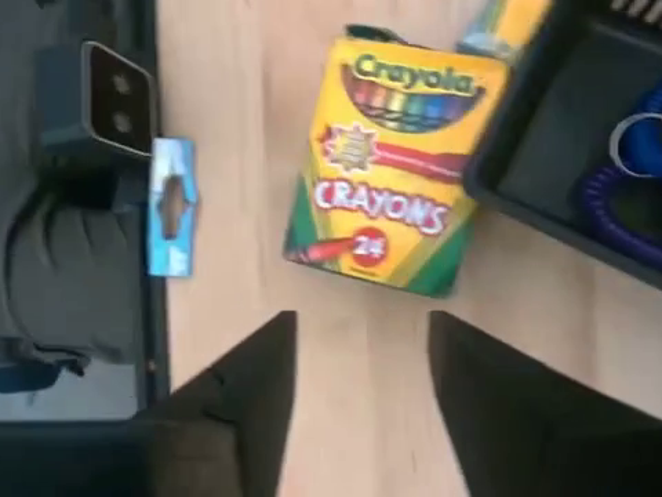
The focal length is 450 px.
Would a gripper starting at the right edge of the image have less or more risk of hitting the tray at (611, 46) than one at the left edge?
Answer:
More
Which half of the photo would a careless crop have to discard to lose the part of the tray at (611, 46), right or left?
Answer:
Right
